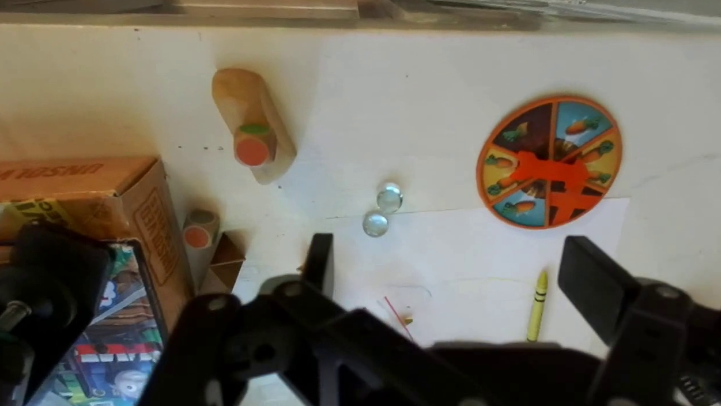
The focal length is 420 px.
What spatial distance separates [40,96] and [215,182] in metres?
0.110

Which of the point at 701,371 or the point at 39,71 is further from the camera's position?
the point at 39,71

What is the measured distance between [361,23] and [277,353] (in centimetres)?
19.5

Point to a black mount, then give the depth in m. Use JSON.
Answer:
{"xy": [57, 271], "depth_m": 0.213}

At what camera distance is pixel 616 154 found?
278 mm

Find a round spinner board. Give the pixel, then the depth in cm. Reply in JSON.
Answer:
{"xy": [550, 164], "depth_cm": 27.7}

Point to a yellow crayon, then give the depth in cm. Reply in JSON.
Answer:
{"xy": [536, 306], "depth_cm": 33.6}

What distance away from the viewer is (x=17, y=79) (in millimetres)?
250

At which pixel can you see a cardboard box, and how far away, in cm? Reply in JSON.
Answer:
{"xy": [158, 226], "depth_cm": 26.3}

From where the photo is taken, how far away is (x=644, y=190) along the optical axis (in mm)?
293

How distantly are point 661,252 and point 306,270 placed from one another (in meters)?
0.313

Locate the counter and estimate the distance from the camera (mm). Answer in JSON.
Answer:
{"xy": [408, 123], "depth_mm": 266}

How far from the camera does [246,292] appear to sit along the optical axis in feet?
1.081

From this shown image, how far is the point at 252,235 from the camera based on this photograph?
30.3 cm

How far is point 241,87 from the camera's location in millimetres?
239

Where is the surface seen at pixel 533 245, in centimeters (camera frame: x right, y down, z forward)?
(12.9, 3.2, 31.3)

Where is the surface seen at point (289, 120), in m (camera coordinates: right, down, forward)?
(-0.044, -0.052, 0.264)

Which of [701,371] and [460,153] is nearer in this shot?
[701,371]

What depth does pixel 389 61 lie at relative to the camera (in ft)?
0.815

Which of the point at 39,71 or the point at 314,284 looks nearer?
the point at 314,284

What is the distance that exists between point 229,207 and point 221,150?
42mm

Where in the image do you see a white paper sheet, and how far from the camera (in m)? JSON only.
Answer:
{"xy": [466, 243], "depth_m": 0.311}

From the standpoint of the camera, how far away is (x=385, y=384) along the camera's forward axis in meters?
0.077
